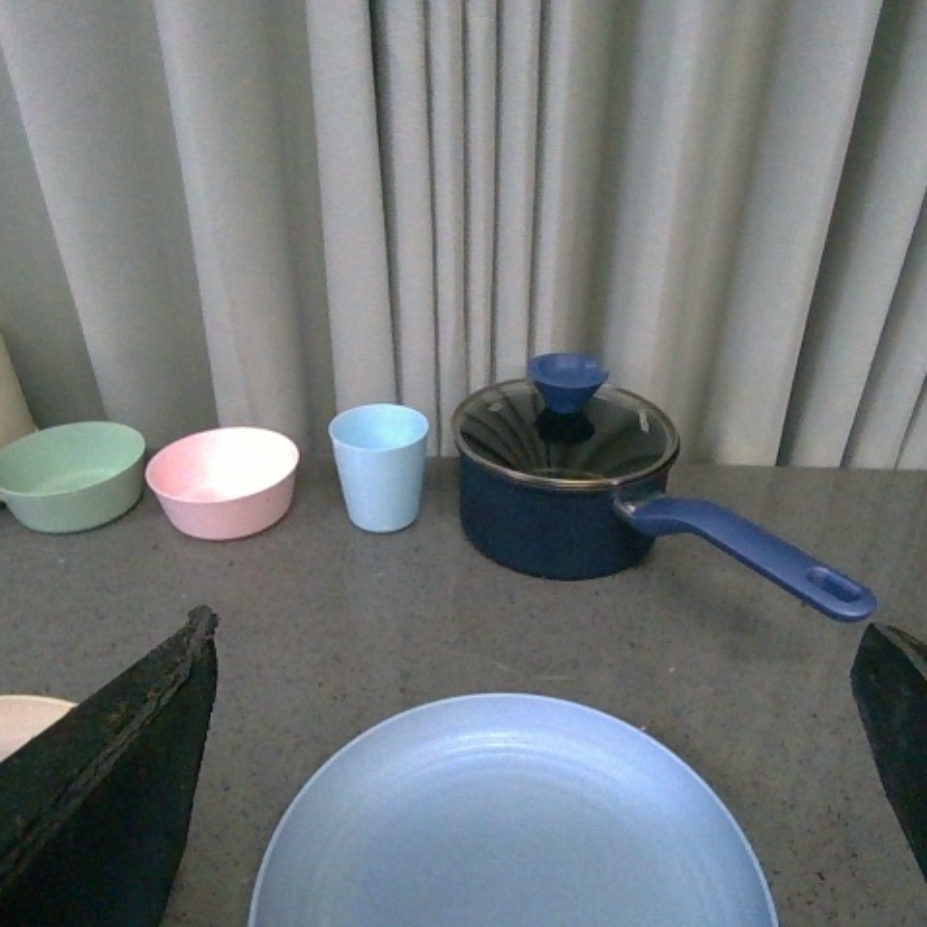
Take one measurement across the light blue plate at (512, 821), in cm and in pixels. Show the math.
True size ≈ 20.4 cm
Edge pixels: (286, 810), (727, 810)
Size in pixels = 727 - 286 = 441 px
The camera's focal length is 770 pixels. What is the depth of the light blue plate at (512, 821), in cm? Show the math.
Distance from the camera = focal length × true size / size in pixels = 770 × 20.4 / 441 = 35.6 cm
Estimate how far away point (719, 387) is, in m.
0.694
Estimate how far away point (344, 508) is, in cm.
62.1
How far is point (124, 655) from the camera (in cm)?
47.9
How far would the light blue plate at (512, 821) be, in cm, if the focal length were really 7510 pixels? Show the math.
Distance from the camera = focal length × true size / size in pixels = 7510 × 20.4 / 441 = 347.4 cm
